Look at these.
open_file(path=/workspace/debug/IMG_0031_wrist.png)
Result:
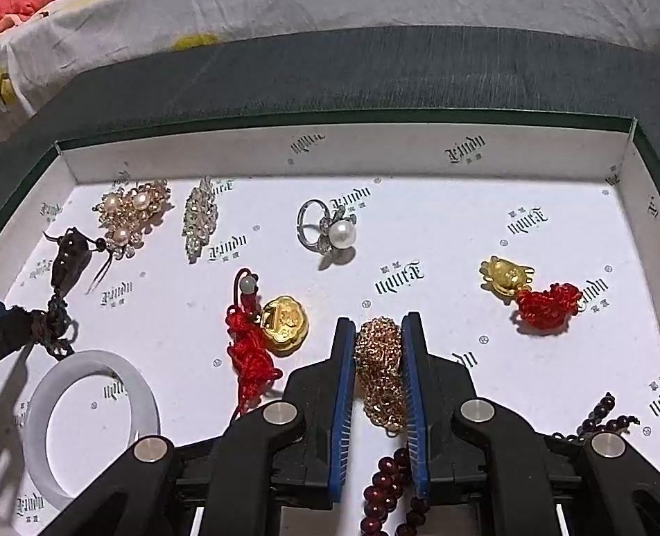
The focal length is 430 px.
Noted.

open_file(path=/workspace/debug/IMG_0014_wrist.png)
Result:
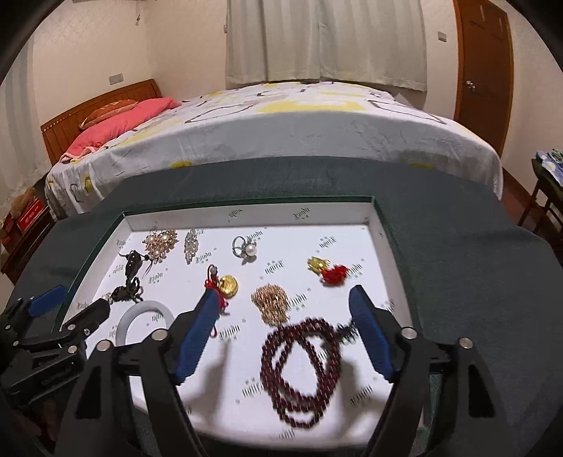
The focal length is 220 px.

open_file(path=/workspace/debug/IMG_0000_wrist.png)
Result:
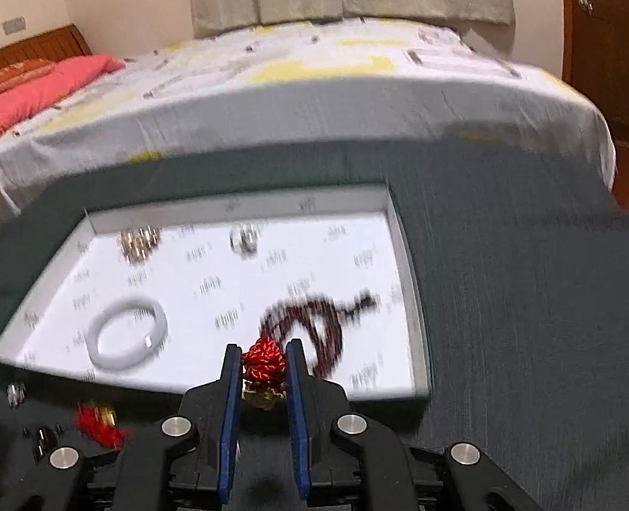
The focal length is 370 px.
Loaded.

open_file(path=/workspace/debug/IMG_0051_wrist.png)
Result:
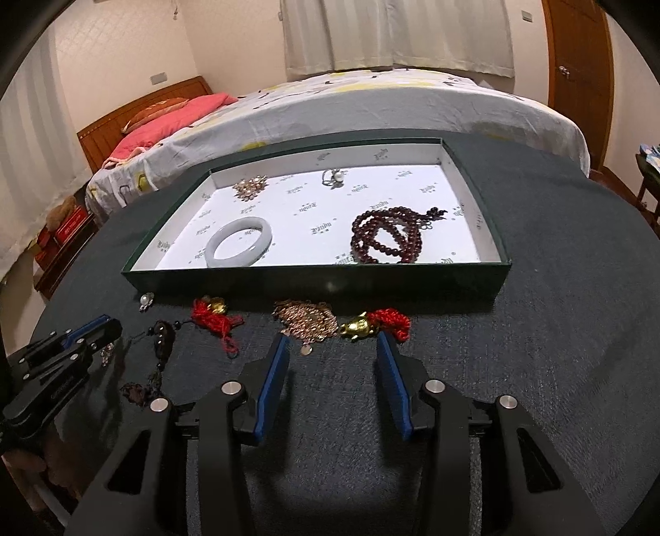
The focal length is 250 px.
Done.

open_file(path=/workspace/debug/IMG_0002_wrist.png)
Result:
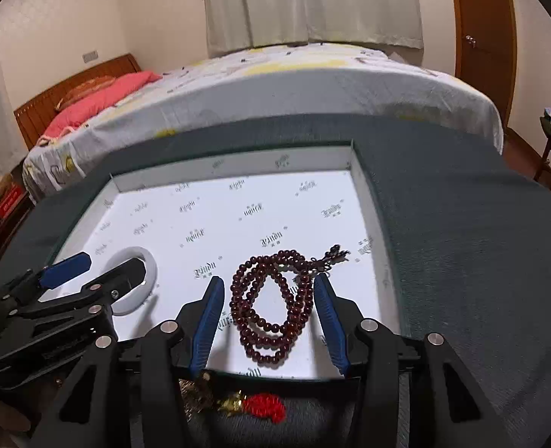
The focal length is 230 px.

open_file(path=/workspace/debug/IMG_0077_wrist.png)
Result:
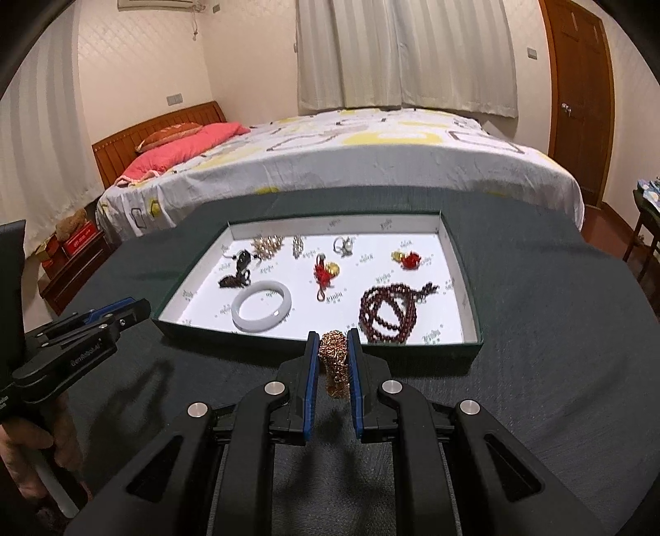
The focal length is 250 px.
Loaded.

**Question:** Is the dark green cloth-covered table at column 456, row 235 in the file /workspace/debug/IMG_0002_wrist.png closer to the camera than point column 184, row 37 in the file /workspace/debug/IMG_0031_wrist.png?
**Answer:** yes

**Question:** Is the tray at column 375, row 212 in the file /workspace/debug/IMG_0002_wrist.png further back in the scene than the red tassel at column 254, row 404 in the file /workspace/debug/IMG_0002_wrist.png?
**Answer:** yes

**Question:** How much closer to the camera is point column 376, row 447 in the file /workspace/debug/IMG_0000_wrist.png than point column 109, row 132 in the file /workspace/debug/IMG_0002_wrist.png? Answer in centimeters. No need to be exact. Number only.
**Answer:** 48

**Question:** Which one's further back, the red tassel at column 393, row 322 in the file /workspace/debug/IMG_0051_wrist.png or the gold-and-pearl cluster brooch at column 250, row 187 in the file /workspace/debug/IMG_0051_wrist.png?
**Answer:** gold-and-pearl cluster brooch

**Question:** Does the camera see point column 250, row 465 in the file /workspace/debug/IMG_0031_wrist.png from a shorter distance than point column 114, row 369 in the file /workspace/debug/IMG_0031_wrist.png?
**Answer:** yes

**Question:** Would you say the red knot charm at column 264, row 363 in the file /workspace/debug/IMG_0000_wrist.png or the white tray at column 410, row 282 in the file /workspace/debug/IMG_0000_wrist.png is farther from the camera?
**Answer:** white tray

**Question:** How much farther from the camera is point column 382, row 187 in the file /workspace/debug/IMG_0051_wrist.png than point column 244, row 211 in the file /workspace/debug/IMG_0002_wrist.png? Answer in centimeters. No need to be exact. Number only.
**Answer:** 4

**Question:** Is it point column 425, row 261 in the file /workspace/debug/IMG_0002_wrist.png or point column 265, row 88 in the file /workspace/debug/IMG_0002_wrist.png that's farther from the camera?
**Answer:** point column 265, row 88 in the file /workspace/debug/IMG_0002_wrist.png

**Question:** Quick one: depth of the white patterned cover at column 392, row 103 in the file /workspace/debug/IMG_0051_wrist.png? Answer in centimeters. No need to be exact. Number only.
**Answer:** 43

